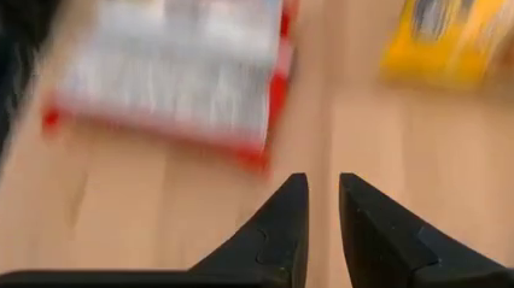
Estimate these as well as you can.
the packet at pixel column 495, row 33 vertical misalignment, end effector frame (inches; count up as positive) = 1.0
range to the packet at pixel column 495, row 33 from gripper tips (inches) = 6.3
